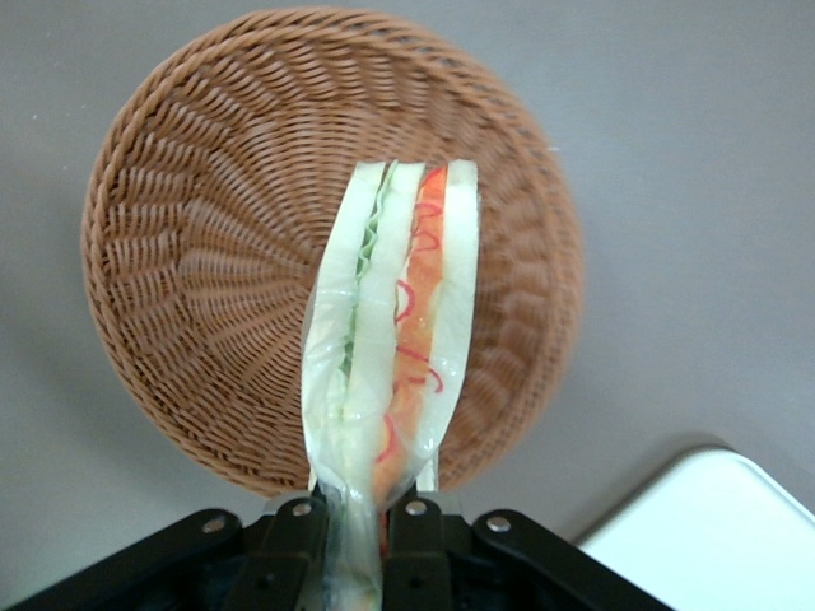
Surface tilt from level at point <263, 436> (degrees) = 55°
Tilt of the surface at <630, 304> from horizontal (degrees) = 0°
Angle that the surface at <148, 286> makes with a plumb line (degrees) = 31°
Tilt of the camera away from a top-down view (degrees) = 14°
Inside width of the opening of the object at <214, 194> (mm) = 268mm
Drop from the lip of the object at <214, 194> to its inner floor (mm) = 51mm
